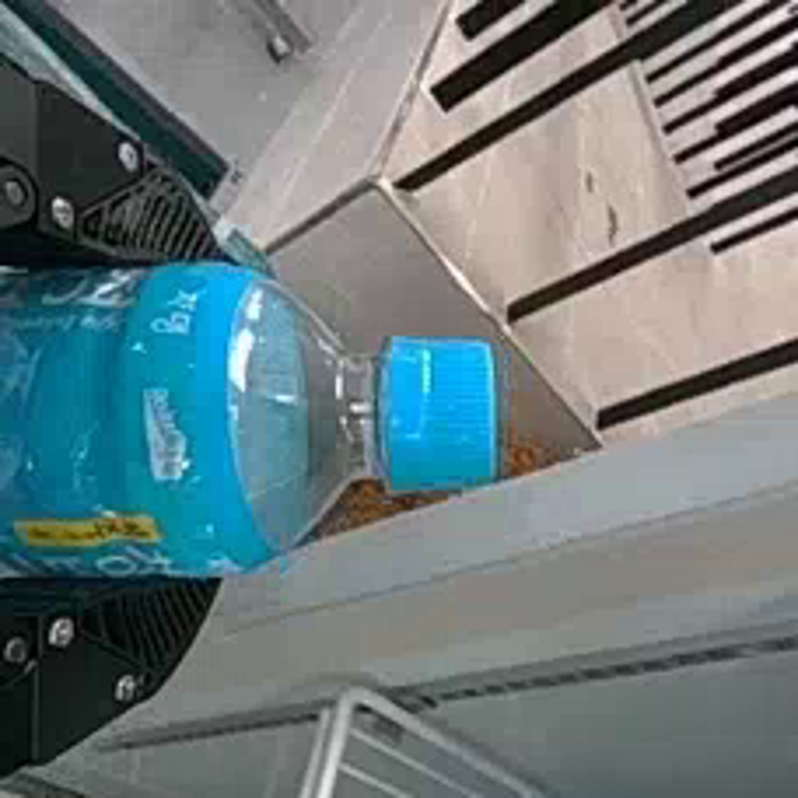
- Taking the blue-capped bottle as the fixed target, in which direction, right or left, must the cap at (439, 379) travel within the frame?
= left
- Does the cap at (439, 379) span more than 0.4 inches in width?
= yes
